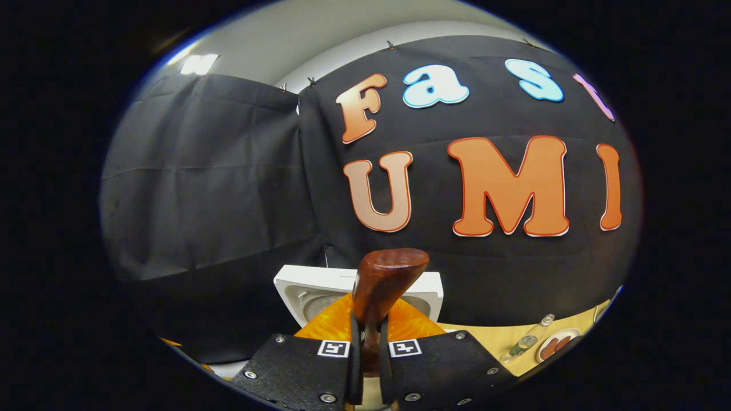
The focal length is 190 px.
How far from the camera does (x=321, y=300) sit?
21.0 centimetres

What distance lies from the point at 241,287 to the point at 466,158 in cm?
97.2

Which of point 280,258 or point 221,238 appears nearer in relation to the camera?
point 221,238

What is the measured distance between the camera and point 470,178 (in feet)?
1.42

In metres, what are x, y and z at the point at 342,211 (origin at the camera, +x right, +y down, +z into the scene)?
(-0.103, 0.008, 0.752)

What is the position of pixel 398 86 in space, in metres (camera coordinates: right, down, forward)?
(0.116, -0.512, 0.523)

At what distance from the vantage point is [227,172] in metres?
0.57

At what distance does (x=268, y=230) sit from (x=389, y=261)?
752mm

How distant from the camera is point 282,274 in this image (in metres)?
0.21

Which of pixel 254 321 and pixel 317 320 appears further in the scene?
pixel 254 321

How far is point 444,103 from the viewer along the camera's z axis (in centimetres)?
43.8

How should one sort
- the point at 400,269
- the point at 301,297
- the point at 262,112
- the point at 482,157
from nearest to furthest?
1. the point at 400,269
2. the point at 301,297
3. the point at 482,157
4. the point at 262,112

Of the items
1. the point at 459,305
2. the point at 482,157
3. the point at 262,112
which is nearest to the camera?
the point at 482,157

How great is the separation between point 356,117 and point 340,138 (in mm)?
124

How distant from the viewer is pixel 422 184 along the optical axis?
52.6 cm

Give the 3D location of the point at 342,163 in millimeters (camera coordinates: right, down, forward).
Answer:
(-100, -214, 726)

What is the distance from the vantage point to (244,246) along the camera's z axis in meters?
0.60

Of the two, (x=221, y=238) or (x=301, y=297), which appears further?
(x=221, y=238)

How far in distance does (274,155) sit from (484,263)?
3.127 feet

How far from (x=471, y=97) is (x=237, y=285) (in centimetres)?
114.1

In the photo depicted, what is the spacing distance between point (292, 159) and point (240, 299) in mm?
796

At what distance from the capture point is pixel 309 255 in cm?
82.3

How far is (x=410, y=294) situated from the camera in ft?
0.52
